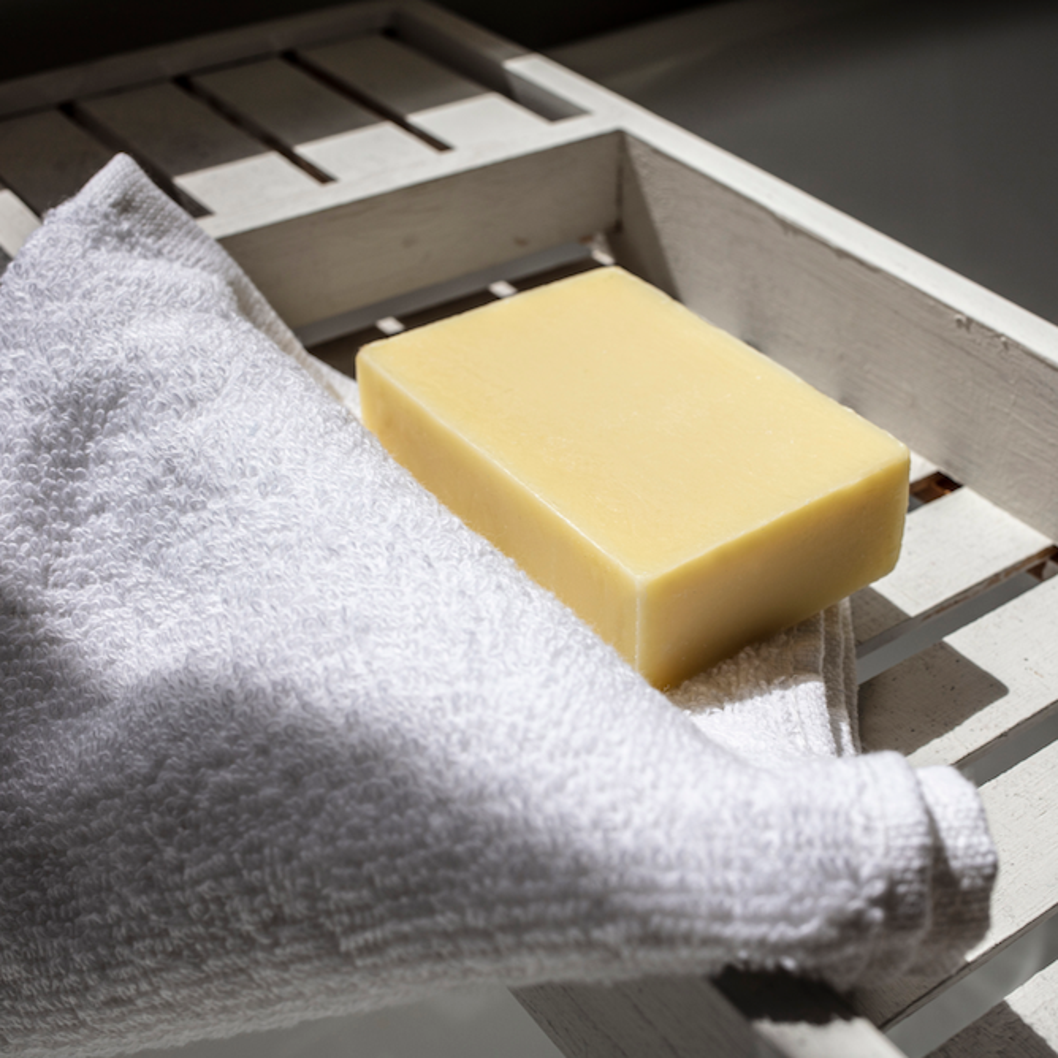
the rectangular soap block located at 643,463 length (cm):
9
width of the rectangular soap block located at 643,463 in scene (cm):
5
